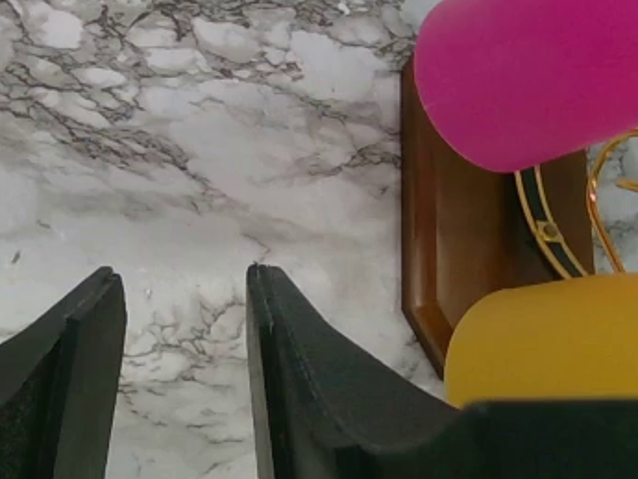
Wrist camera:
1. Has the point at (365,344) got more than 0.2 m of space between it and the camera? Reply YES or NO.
YES
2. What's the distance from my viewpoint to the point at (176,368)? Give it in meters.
0.347 m
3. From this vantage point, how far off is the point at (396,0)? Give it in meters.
0.455 m
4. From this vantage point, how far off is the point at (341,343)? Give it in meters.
0.102 m
